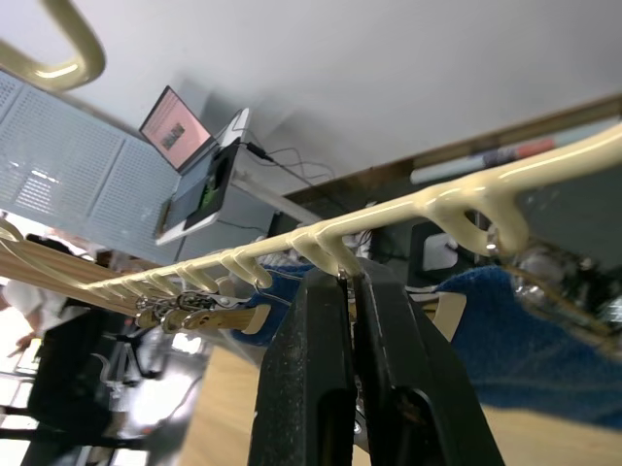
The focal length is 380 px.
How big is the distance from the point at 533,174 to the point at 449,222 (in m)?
0.017

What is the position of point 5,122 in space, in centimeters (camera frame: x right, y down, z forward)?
(-114.8, -40.0, 140.3)

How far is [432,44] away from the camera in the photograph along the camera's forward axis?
88.3cm

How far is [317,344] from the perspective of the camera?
0.066 m

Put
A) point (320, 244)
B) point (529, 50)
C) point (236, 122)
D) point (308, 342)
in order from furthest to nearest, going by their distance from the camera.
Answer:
point (236, 122) > point (529, 50) > point (320, 244) > point (308, 342)

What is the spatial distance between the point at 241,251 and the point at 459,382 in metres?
0.063

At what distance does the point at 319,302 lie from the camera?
76 millimetres

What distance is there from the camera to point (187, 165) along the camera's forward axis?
4.501 feet

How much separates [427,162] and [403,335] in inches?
50.99

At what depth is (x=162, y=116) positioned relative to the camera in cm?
129.9

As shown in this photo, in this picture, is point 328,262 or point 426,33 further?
point 426,33

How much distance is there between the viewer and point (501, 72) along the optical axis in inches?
35.59

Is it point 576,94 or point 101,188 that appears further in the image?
point 101,188

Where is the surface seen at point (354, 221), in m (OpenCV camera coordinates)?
(0.009, -0.002, 0.084)

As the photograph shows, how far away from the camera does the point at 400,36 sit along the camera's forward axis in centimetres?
88.5

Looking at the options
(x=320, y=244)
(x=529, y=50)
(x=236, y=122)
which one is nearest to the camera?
(x=320, y=244)

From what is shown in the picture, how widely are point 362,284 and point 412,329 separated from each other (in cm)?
1.6

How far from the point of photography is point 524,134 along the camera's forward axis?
1033 mm

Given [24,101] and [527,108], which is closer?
[527,108]

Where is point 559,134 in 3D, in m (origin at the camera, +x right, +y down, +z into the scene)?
(0.646, -0.248, 0.979)

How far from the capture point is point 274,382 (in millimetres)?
64

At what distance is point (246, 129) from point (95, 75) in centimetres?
104.4

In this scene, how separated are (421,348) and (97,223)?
1.692m
